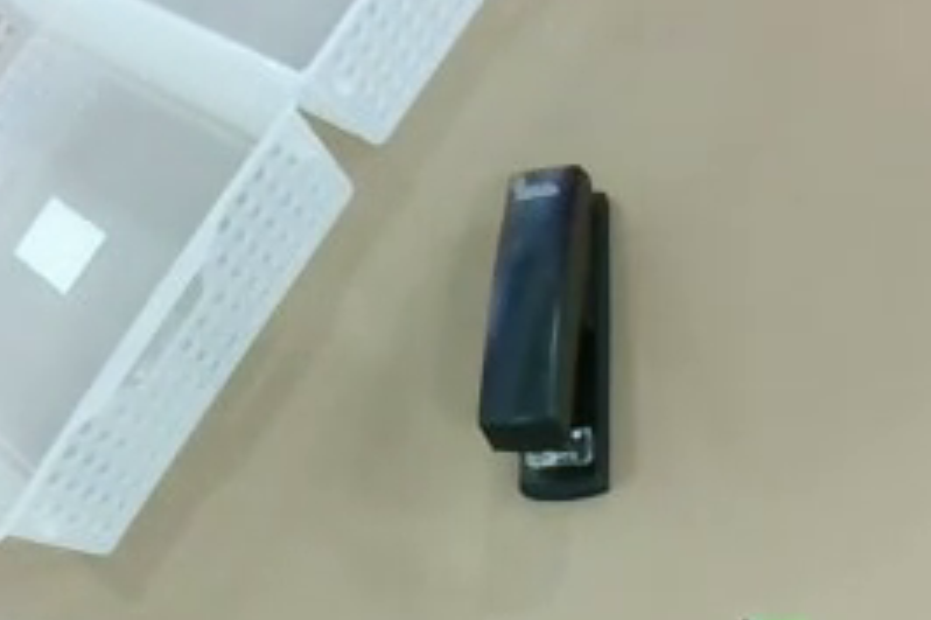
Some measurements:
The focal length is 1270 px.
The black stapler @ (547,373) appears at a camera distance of 16 in.
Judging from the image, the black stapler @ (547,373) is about 5 in long.
